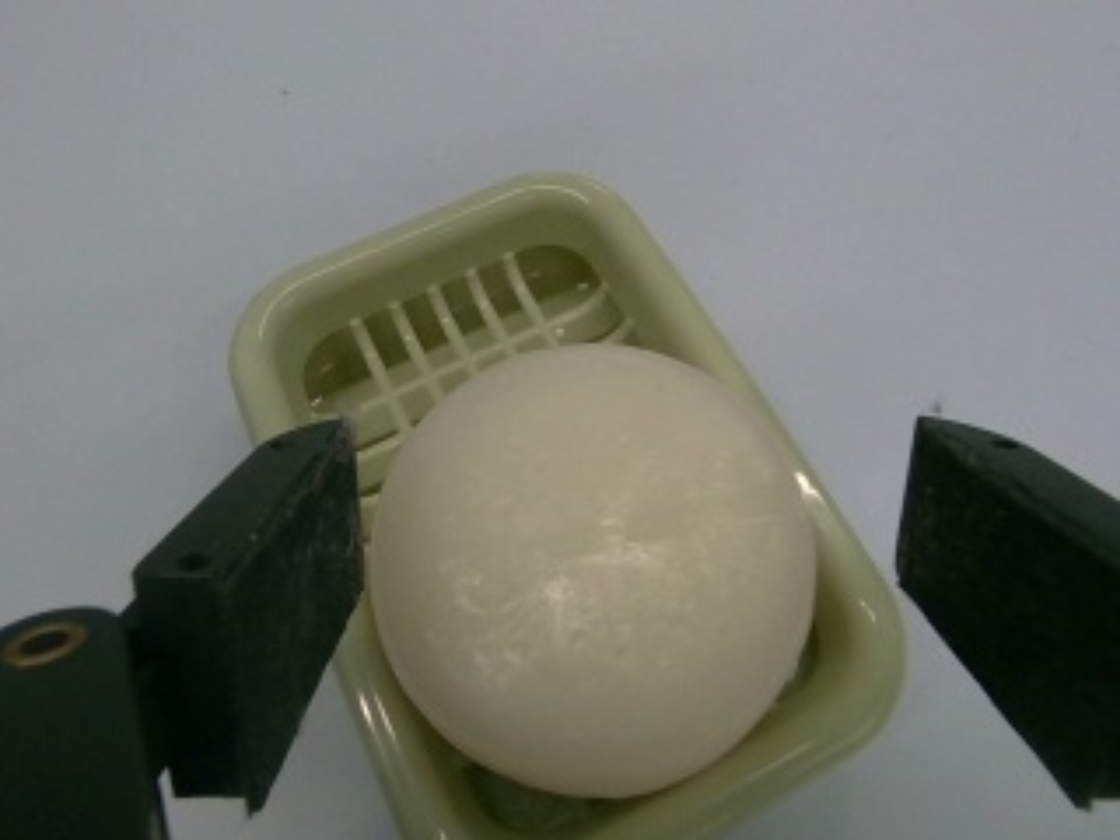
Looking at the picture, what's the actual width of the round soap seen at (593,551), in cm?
6.2 cm.

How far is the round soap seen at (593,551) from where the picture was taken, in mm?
104 mm.

